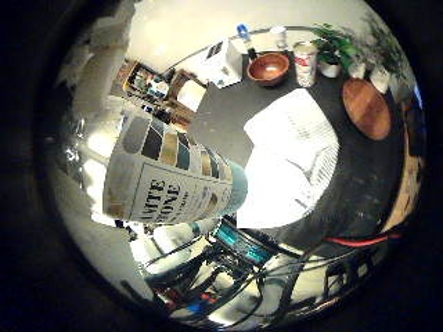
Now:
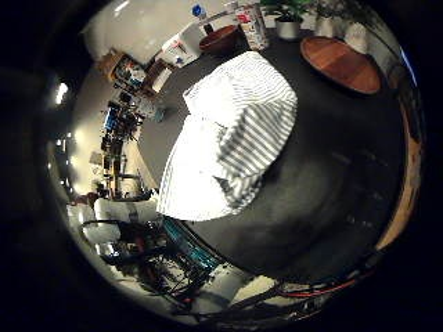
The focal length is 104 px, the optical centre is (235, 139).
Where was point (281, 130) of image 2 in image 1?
[331, 168]
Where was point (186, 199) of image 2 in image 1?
[265, 215]
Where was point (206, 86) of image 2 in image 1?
[267, 121]
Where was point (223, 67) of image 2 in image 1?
[278, 103]
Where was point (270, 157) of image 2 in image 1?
[325, 184]
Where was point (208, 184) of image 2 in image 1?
[286, 204]
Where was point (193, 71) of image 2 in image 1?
[239, 96]
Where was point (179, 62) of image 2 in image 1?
[220, 84]
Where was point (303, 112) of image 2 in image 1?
[341, 153]
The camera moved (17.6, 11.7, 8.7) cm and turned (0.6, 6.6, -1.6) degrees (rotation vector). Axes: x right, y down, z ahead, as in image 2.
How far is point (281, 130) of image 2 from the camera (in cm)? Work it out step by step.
Match in image 1: (331, 168)
Lens distortion: too large to triangulate
Depth by eye ≈ 18.3 cm
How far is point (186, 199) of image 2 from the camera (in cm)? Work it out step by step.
Match in image 1: (265, 215)
Lens distortion: too large to triangulate
Depth by eye ≈ 21.1 cm
